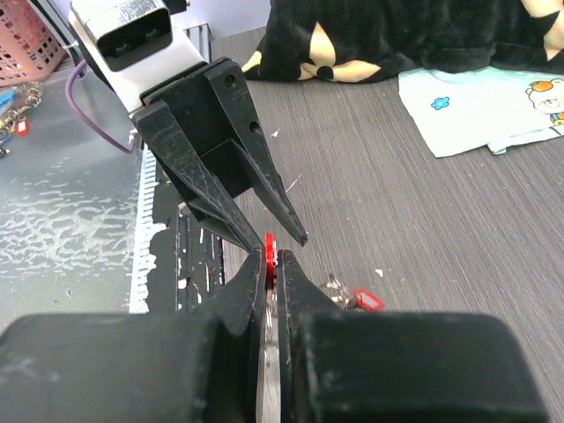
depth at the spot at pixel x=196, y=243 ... 48.2 centimetres.
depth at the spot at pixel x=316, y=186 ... 49.4 centimetres.
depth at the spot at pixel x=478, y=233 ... 41.3 centimetres.
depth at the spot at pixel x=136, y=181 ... 56.3 centimetres.
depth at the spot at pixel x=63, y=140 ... 65.9 centimetres.
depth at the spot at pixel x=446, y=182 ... 45.6 centimetres.
